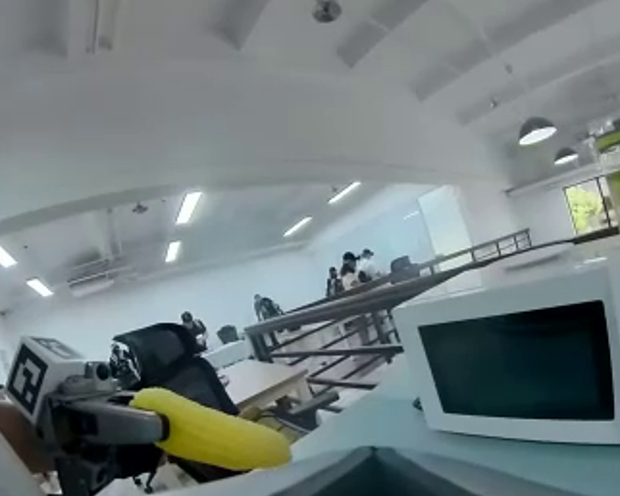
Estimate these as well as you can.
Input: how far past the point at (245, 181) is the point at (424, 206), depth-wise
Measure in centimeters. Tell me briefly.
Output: About 271 cm.
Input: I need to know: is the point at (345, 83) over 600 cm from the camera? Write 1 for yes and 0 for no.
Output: 0
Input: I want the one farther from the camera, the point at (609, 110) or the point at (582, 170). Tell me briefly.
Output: The point at (582, 170), I'd say.
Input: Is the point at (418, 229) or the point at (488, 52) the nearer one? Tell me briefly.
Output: Looks like the point at (488, 52).
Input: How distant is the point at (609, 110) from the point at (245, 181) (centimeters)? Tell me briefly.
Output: Just about 674 cm.
